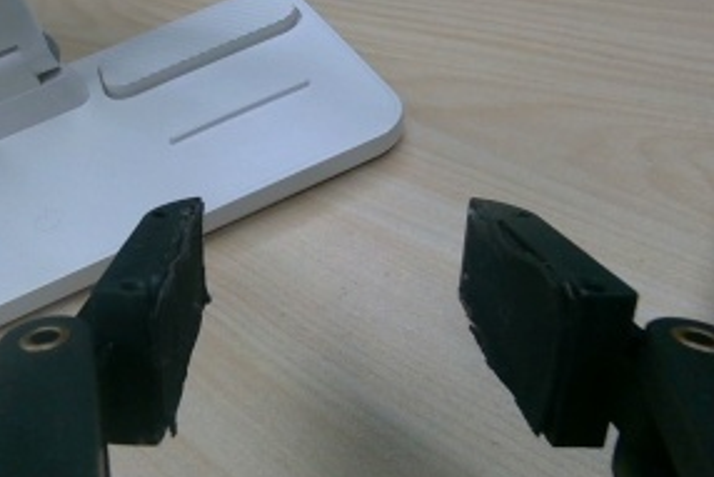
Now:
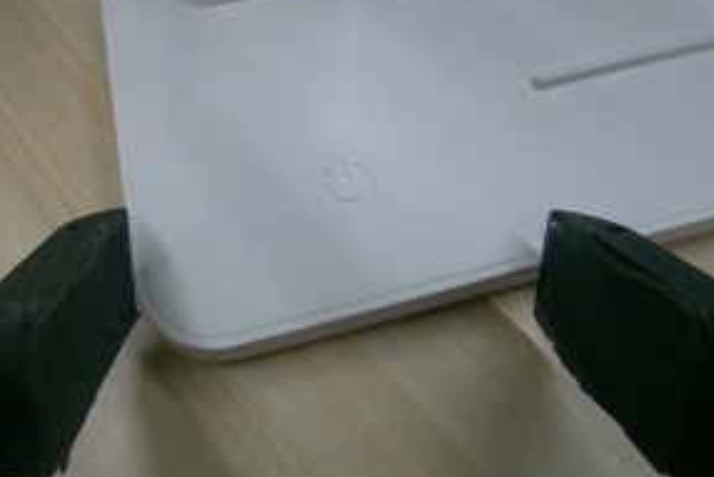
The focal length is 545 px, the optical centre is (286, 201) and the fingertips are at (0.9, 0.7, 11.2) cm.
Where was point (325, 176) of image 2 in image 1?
[37, 220]
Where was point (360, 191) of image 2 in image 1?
[54, 223]
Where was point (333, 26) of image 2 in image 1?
[67, 134]
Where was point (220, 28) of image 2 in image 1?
[1, 151]
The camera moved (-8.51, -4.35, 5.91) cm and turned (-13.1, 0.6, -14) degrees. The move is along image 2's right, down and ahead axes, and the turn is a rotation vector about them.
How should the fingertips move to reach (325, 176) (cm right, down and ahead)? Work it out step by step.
In image 1: (37, 220)
Lens distortion: small
Without the rotation = (37, 220) rotated by (13.1, -0.6, 14) degrees = (41, 30)
Disparity in x = 41 − 325 = -284 px
Pixels from centre = 41 − 286 = -245 px
Depth = (focal length × move right − pixels from centre × move ahead) / disparity = (545 × (-8.51) − (-245) × 5.91) / (-284) = (-4637.95 − (-1447.95)) / (-284) = -3190 / (-284) = 11.2 cm
Right of the camera = (x − centre x) × depth / focal length = (325 − 286) × 11.2 / 545 = 0.8 cm
Down from the camera = (y − centre y) × depth / focal length = (176 − 201) × 11.2 / 545 = -0.5 cm
Offset = (right, down, depth) − fingertips = (0.8, -0.5, 11.2) − (0.9, 0.7, 11.2) = (-0.1, -1.2, 0.0) cm
Between the fingers? maybe
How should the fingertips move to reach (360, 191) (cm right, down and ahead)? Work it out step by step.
In image 1: (54, 223)
Lens distortion: small
Without the rotation = (54, 223) rotated by (13.1, -0.6, 14) degrees = (57, 38)
Disparity in x = 57 − 360 = -303 px
Pixels from centre = 57 − 286 = -229 px
Depth = (focal length × move right − pixels from centre × move ahead) / disparity = (545 × (-8.51) − (-229) × 5.91) / (-303) = (-4637.95 − (-1353.39)) / (-303) = -3284.56 / (-303) = 10.8 cm
Right of the camera = (x − centre x) × depth / focal length = (360 − 286) × 10.8 / 545 = 1.5 cm
Down from the camera = (y − centre y) × depth / focal length = (191 − 201) × 10.8 / 545 = -0.2 cm
Offset = (right, down, depth) − fingertips = (1.5, -0.2, 10.8) − (0.9, 0.7, 11.2) = (0.6, -0.9, -0.4) cm
Between the fingers? yes
